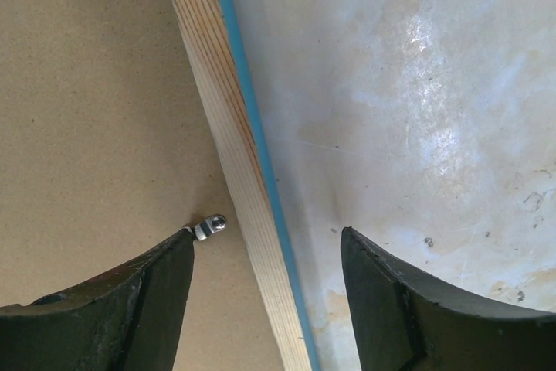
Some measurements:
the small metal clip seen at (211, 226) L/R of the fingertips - Left.
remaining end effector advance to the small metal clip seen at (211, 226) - 9 mm.
